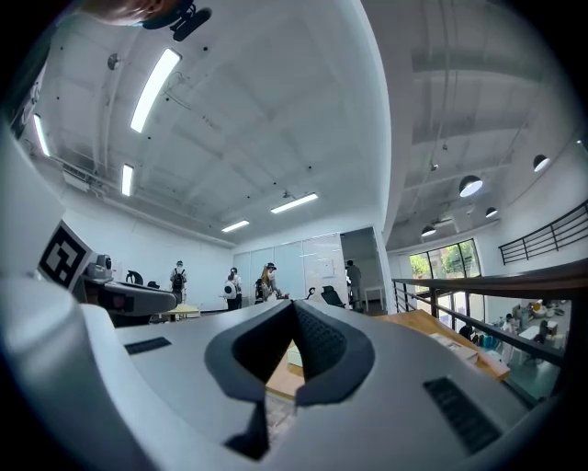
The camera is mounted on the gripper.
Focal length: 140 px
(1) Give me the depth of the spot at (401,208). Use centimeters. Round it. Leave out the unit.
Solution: 412
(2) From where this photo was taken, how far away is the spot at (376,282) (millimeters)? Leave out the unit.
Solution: 4971
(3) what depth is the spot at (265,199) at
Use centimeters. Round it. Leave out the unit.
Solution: 408
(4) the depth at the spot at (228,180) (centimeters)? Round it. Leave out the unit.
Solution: 340
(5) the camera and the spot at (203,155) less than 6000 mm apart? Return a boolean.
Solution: true
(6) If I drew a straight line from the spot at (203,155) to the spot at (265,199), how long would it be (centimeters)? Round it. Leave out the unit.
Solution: 204
